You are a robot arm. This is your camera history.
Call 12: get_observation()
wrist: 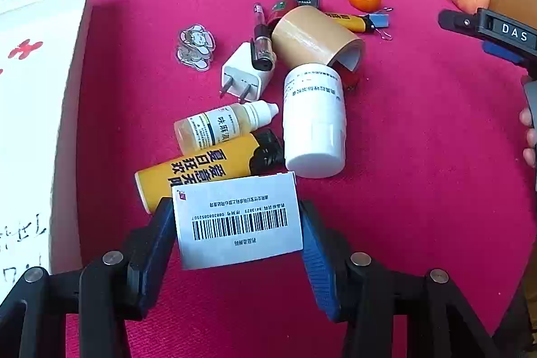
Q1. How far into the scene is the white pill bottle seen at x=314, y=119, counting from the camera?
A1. 135 mm

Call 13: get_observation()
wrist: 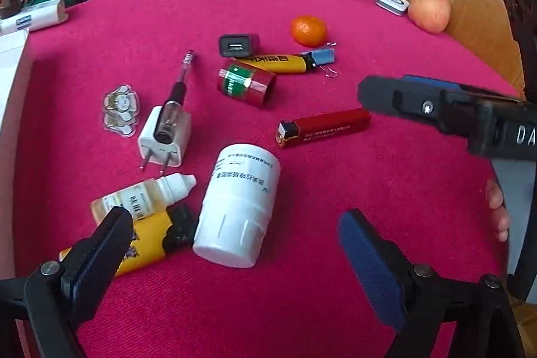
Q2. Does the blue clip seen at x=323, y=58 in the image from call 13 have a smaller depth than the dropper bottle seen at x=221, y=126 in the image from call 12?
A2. no

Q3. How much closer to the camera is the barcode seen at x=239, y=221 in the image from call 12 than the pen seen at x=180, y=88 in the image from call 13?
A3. 89 mm

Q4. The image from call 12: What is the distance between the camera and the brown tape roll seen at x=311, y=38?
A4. 165 mm

